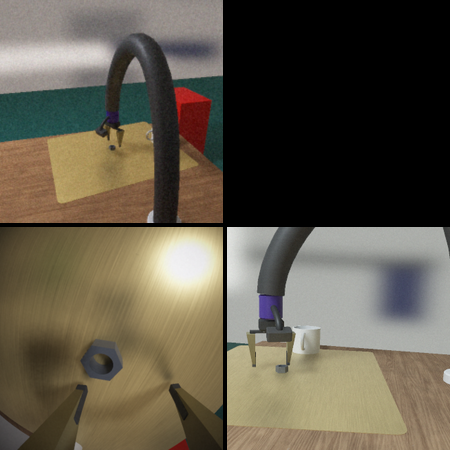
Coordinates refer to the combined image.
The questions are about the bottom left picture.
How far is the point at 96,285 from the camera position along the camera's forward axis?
0.07 meters

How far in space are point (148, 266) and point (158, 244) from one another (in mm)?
21

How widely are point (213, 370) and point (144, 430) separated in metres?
0.12

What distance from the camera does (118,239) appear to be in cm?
6.3

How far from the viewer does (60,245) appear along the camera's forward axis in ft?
0.22

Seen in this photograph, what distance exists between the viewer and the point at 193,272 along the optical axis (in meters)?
0.07

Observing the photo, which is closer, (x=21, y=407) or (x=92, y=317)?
(x=92, y=317)

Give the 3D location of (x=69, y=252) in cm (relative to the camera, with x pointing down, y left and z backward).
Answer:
(-6.4, 3.3, -6.8)

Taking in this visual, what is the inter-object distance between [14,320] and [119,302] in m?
0.10

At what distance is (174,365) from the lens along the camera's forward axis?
90 millimetres

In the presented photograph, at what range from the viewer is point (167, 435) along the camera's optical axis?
132 mm

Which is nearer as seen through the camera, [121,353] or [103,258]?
[103,258]

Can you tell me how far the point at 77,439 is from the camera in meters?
0.15

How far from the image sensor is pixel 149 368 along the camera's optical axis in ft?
0.30

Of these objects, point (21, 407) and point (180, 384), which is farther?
point (21, 407)

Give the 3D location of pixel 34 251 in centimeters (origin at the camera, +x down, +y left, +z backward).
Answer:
(-7.4, 6.8, -6.8)

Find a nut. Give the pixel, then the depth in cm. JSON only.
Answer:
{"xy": [99, 368], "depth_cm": 8.8}

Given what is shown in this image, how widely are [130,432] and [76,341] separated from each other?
14.6 cm
